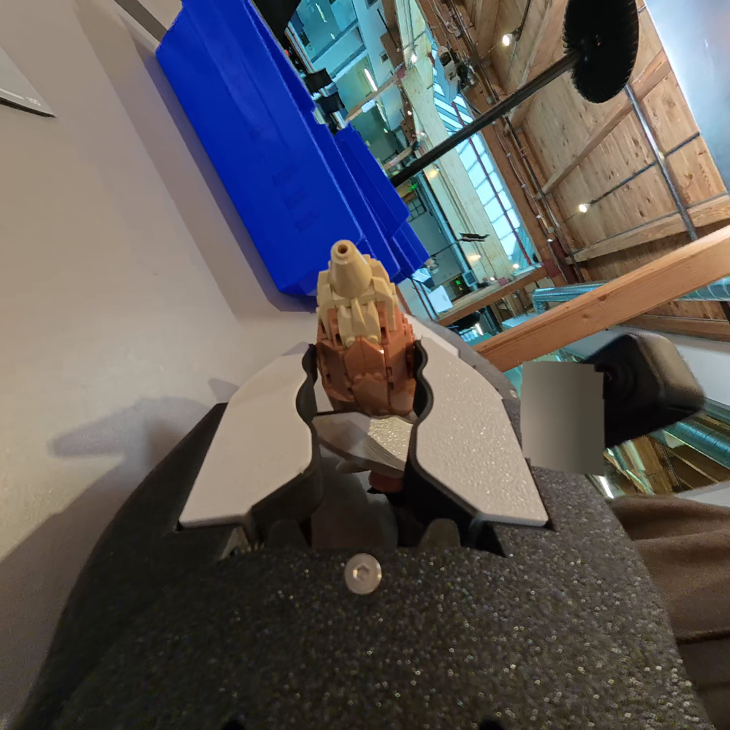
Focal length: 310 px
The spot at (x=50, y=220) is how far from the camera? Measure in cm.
~14.0 cm
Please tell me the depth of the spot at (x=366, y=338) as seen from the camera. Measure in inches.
~4.7 in
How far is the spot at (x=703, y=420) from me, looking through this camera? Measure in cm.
~291.5 cm
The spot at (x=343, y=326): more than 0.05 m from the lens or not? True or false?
True
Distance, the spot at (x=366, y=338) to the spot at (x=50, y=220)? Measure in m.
~0.157 m
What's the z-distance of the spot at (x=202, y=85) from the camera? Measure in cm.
~29.1 cm
